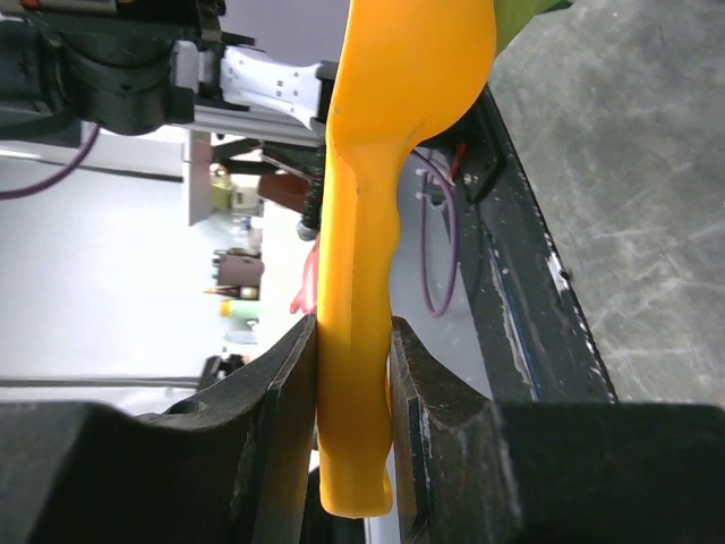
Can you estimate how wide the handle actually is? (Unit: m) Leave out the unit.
0.021
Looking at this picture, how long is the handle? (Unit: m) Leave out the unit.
0.104
